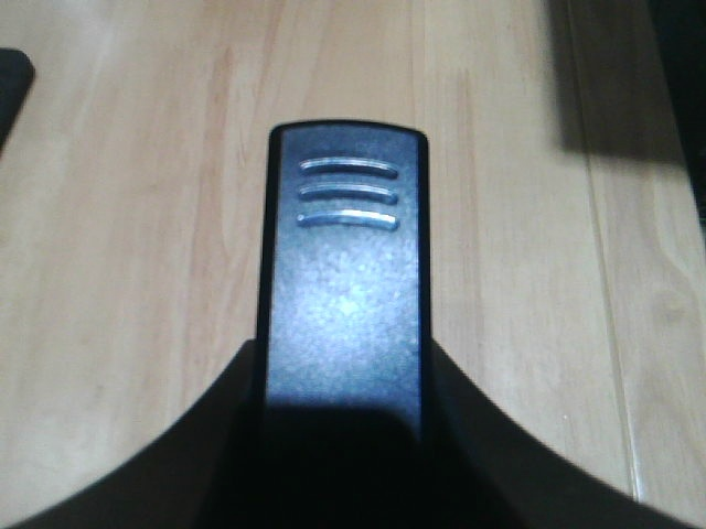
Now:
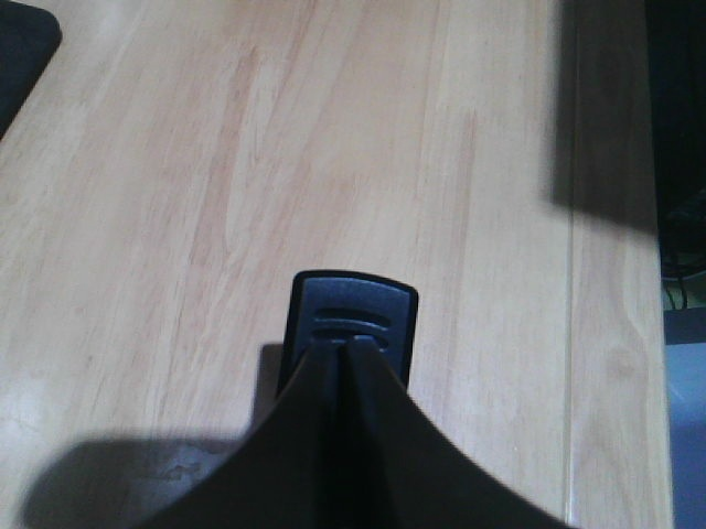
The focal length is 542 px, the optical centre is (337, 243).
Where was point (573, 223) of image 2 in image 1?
[590, 168]
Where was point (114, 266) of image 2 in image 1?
[114, 289]
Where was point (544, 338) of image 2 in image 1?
[578, 294]
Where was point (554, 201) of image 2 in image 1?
[566, 148]
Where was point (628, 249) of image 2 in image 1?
[655, 185]
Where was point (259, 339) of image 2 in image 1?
hidden
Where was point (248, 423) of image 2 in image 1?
hidden
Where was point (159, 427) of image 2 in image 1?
hidden
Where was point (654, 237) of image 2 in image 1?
[682, 168]
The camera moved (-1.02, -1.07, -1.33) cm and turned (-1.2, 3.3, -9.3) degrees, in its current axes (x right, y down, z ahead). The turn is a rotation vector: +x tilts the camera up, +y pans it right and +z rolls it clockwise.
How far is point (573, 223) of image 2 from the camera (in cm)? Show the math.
In image 1: (590, 168)
Lens distortion: small
Without the rotation = (590, 168) rotated by (1.2, -3.3, 9.3) degrees = (563, 197)
Shift in y = 197 − 223 = -26 px
Pixels from centre = 197 − 243 = -46 px
Depth = (focal length × move down − pixels from centre × move ahead) ÷ shift = (542 × (-1.07) − (-46) × (-1.33)) ÷ (-26) = (-579.94 − 61.18) ÷ (-26) = -641.12 ÷ (-26) = 24.7 cm
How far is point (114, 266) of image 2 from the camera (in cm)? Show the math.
In image 1: (114, 289)
Lens distortion: small
Without the rotation = (114, 289) rotated by (1.2, -3.3, 9.3) degrees = (73, 239)
Shift in x = 73 − 114 = -41 px
Pixels from centre = 73 − 337 = -264 px
Depth = (focal length × move right − pixels from centre × move ahead) ÷ shift = (542 × (-1.02) − (-264) × (-1.33)) ÷ (-41) = (-552.84 − 351.12) ÷ (-41) = -903.96 ÷ (-41) = 22.0 cm
